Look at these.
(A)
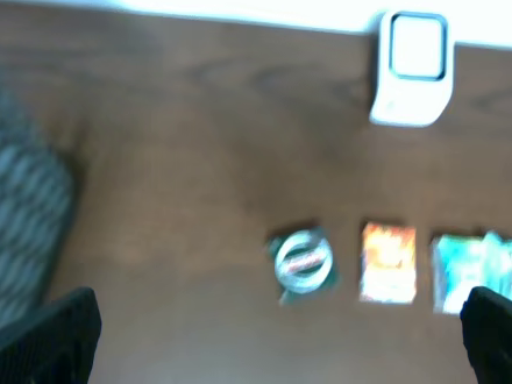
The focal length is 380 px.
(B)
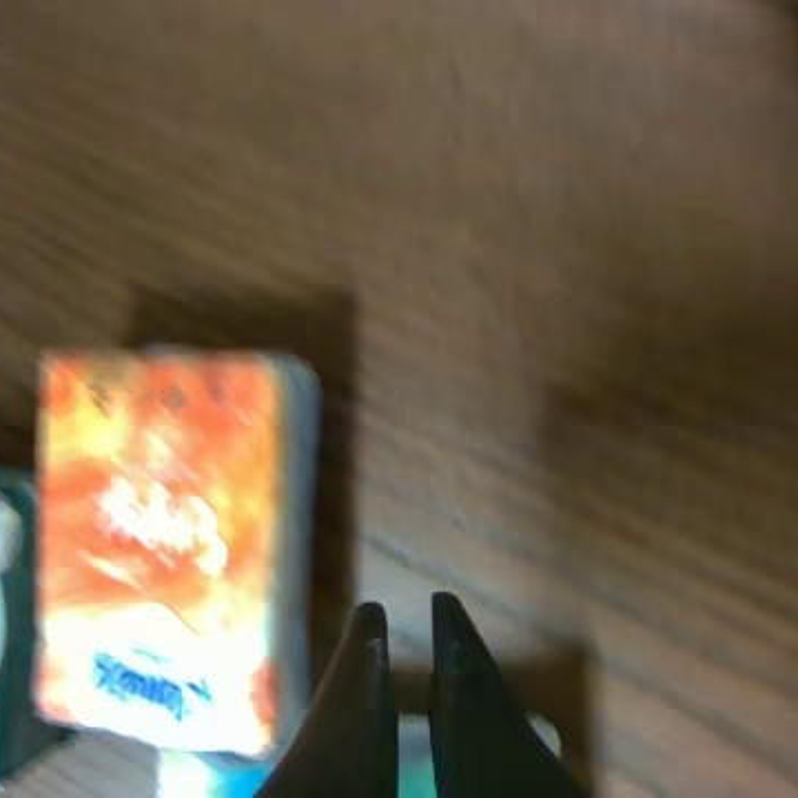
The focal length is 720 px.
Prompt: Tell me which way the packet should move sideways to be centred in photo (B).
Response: Right

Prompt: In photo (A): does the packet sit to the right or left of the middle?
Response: Right

